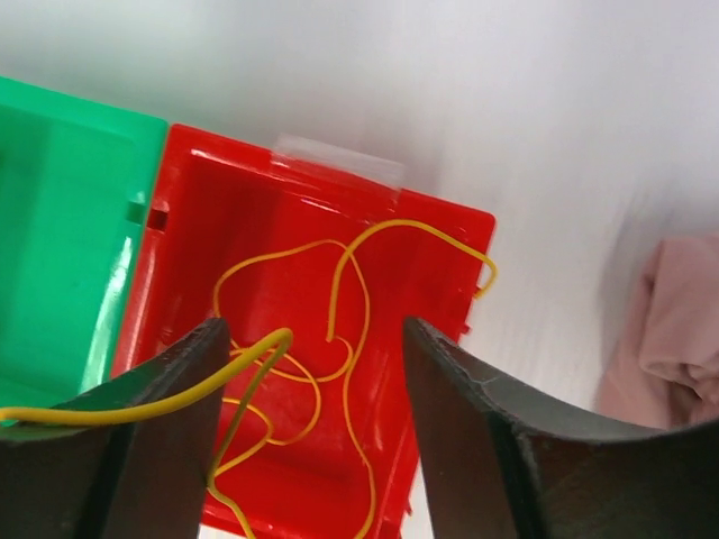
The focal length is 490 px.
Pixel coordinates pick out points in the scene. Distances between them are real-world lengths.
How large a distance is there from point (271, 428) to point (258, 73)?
7.24 inches

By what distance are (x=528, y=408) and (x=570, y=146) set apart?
0.198 metres

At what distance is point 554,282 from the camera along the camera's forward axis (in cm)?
25.2

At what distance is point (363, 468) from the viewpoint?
25.5 centimetres

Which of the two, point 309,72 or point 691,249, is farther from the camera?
point 309,72

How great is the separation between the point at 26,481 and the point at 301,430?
219 millimetres

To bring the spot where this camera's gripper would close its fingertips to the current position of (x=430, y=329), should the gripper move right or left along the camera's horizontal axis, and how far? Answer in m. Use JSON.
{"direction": "right", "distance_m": 0.033}

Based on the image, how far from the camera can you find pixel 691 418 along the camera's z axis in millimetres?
221

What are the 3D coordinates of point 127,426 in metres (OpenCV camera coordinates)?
(-0.034, 0.023, 0.069)

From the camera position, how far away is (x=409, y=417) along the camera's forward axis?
181mm

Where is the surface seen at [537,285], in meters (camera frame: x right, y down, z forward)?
(0.089, 0.008, 0.252)

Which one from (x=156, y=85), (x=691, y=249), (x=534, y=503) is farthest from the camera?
(x=156, y=85)

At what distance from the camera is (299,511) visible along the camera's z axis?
0.231 meters

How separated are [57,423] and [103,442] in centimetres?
1.2

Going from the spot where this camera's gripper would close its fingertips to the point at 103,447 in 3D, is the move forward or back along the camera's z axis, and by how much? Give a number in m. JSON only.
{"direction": "back", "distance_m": 0.088}

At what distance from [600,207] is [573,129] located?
0.132 feet

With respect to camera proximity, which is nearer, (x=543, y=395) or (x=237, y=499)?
(x=543, y=395)

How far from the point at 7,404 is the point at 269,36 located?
9.09 inches

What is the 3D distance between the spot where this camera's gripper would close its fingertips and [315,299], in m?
0.102

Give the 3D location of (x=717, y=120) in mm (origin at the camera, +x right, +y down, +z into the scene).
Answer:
(170, -71, 246)

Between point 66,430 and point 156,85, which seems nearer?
point 66,430

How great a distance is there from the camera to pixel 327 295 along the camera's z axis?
9.87 inches

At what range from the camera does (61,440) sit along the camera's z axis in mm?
52

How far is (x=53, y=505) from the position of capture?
53mm

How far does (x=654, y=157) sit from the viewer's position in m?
0.247

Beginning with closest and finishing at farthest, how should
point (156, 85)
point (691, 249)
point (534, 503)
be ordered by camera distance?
point (534, 503)
point (691, 249)
point (156, 85)

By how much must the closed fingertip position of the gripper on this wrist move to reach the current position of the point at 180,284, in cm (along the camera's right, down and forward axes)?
(-5.8, -1.1, 4.3)
